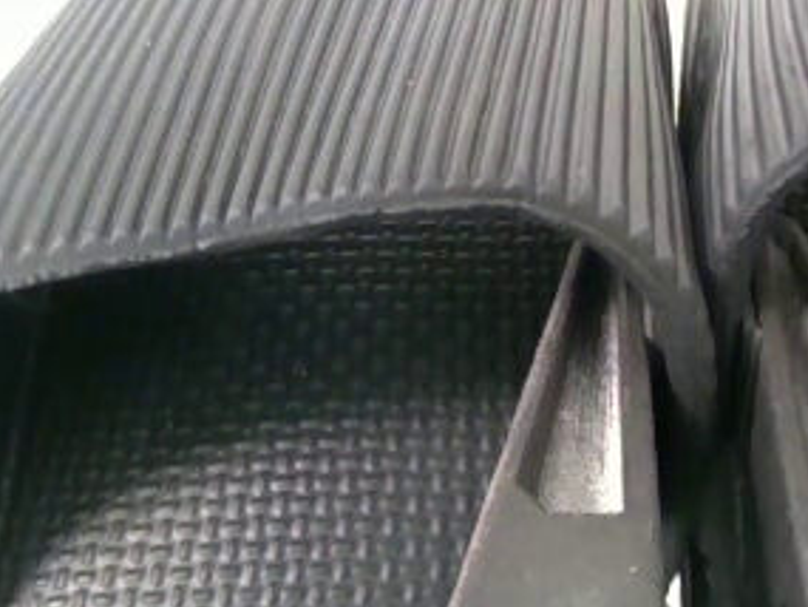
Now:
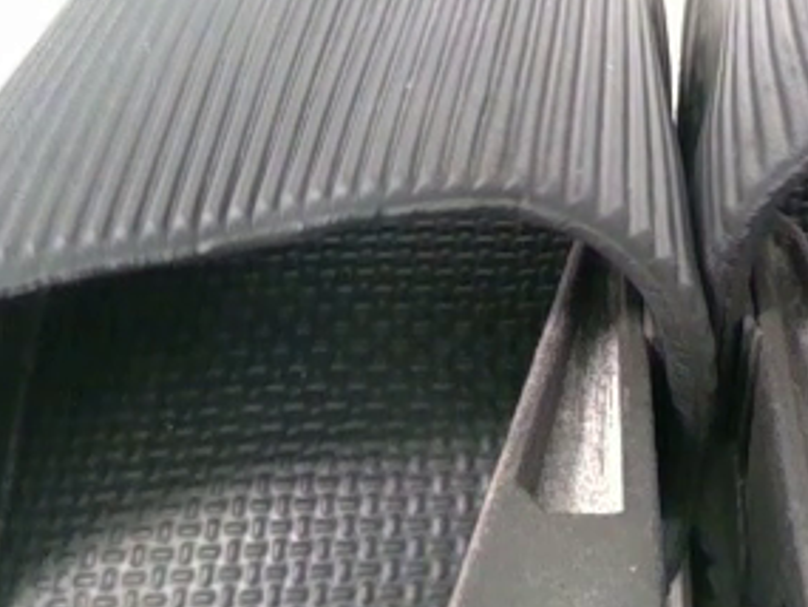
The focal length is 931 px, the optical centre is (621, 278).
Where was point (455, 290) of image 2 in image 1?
moved
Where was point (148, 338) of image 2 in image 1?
on the gripper
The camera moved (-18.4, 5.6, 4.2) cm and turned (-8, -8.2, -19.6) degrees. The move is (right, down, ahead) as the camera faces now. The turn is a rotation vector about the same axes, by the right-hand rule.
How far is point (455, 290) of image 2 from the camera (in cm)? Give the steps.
Same point in image 1: it moved, so can't triangulate
Depth: about 12.3 cm
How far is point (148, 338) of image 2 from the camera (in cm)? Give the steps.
Same point in image 1: it moves with the camera, so can't triangulate
Depth: about 10.9 cm
